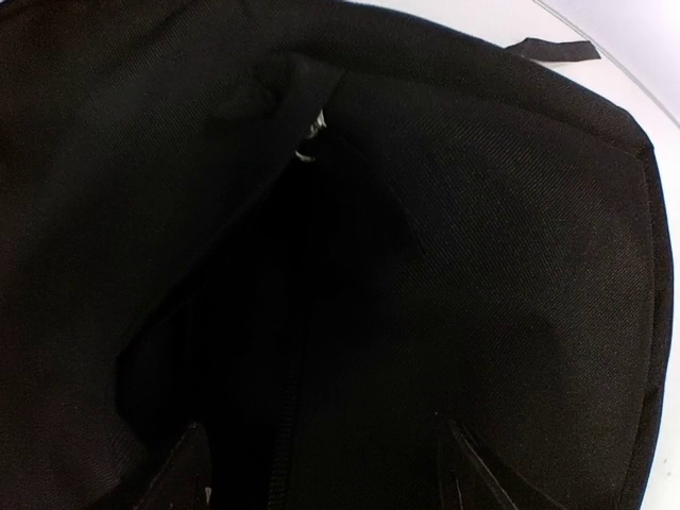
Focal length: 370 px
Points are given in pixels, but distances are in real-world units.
A straight line from the point at (397, 139) to the point at (570, 412) would be 11.2 centimeters long.
A straight line from the point at (571, 465) to the point at (345, 393) would be 9.3 centimeters long.
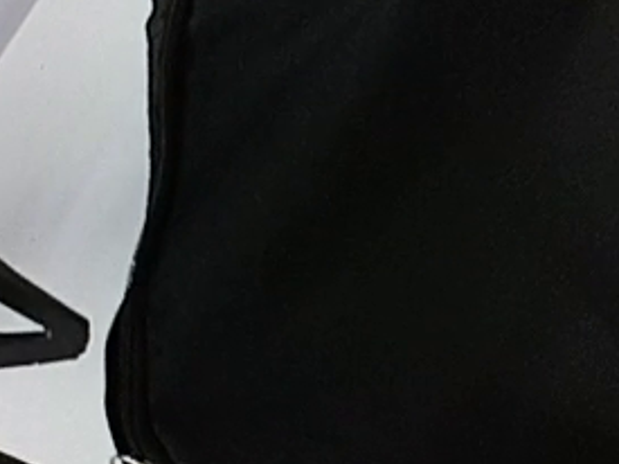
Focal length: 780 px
A straight line from the point at (286, 449) to the point at (129, 361) would be 5.6 centimeters long.
A straight line from the point at (615, 37) to the point at (57, 97) would be 40.9 centimeters long.
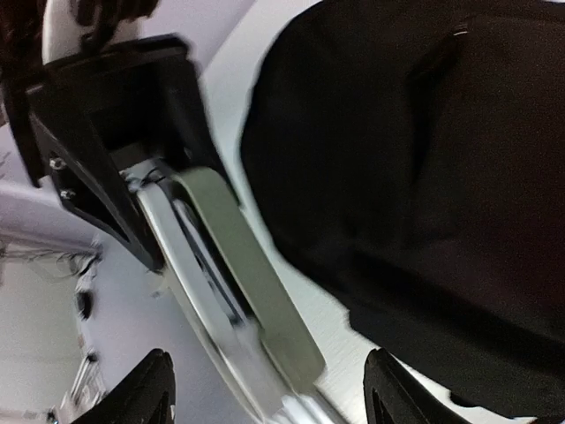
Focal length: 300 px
A straight line from the point at (118, 309) to the point at (235, 160) would be 43.0 centimeters long.
A straight line from the point at (299, 116) to the point at (198, 366) would be 37.5 centimeters long.
